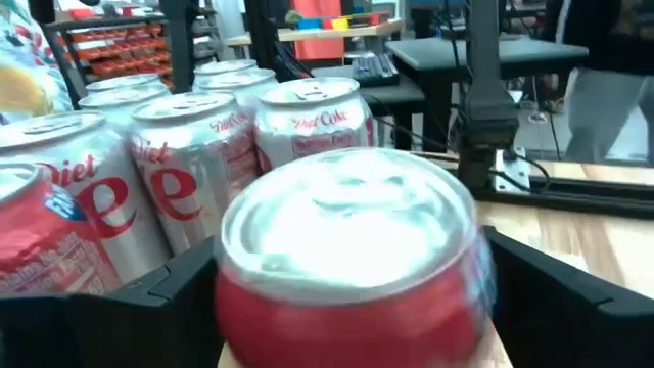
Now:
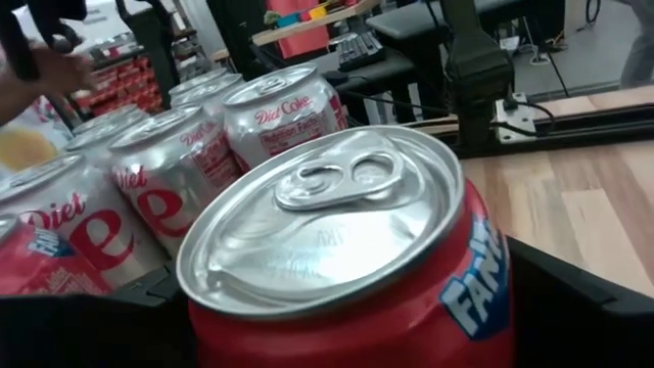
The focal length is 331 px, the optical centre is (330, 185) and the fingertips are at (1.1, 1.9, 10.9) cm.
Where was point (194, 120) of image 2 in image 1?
[227, 108]
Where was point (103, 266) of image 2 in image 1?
[101, 234]
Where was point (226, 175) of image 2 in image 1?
[246, 168]
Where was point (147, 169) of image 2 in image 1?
[170, 146]
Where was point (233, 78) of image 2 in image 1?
[264, 73]
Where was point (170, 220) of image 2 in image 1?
[178, 202]
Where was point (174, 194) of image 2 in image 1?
[190, 177]
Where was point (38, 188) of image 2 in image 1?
[54, 141]
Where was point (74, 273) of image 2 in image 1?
[83, 240]
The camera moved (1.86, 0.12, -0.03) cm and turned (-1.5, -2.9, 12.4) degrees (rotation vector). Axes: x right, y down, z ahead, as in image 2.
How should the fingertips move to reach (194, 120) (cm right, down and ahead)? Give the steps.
Match in image 1: (227, 108)
Lens distortion: small
Without the rotation = (227, 108) rotated by (1.5, 2.9, -12.4) degrees = (230, 122)
Parallax in x = 230 − 194 = 36 px
Pixels from centre = 230 − 330 = -100 px
Depth = (focal length × move right − pixels from centre × move ahead) / parallax = (331 × 1.86 − (-100) × (-0.03)) / 36 = (615.66 − 3) / 36 = 612.66 / 36 = 17.0 cm
Right of the camera = (x − centre x) × depth / focal length = (194 − 330) × 17.0 / 331 = -7.0 cm
Down from the camera = (y − centre y) × depth / focal length = (120 − 185) × 17.0 / 331 = -3.3 cm
From the fingertips = (right, down, depth) − fingertips = (-7.0, -3.3, 17.0) − (1.1, 1.9, 10.9) = (-8.1, -5.2, 6.1) cm
Between the fingers? no
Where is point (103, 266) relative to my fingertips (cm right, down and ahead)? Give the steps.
Match in image 1: (101, 234)
Lens distortion: small
Without the rotation = (101, 234) rotated by (1.5, 2.9, -12.4) degrees = (140, 268)
Parallax in x = 140 − 103 = 37 px
Pixels from centre = 140 − 330 = -190 px
Depth = (focal length × move right − pixels from centre × move ahead) / parallax = (331 × 1.86 − (-190) × (-0.03)) / 37 = (615.66 − 5.7) / 37 = 609.96 / 37 = 16.5 cm
Right of the camera = (x − centre x) × depth / focal length = (103 − 330) × 16.5 / 331 = -11.3 cm
Down from the camera = (y − centre y) × depth / focal length = (266 − 185) × 16.5 / 331 = 4.0 cm
From the fingertips = (right, down, depth) − fingertips = (-11.3, 4.0, 16.5) − (1.1, 1.9, 10.9) = (-12.4, 2.1, 5.6) cm
Between the fingers? no
